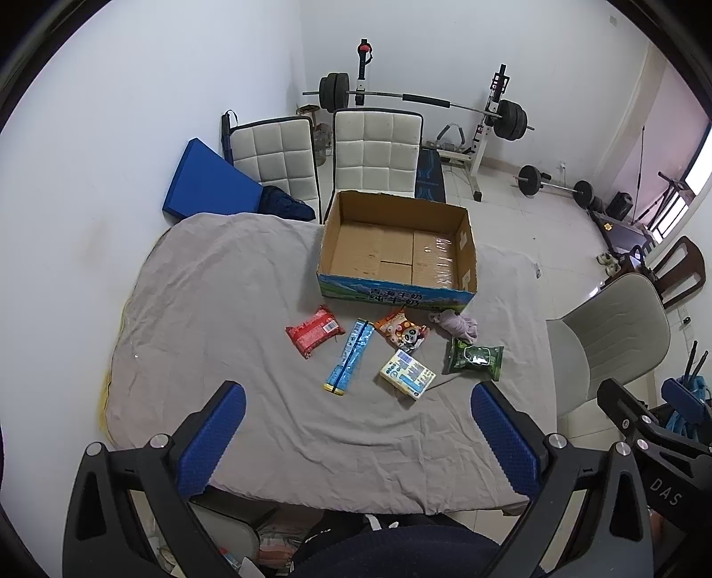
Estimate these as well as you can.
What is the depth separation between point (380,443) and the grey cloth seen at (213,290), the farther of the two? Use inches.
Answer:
5.3 inches.
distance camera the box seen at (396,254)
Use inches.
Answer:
22.5 inches.
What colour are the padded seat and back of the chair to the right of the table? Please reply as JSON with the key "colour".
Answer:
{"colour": "grey"}
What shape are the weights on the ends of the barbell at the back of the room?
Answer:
The weights are round discs.
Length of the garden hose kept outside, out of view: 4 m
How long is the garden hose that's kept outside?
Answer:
4 m
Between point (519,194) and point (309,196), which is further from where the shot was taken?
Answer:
Point (519,194).
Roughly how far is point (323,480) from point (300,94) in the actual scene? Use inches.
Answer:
92.2 inches.
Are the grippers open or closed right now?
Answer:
They are open
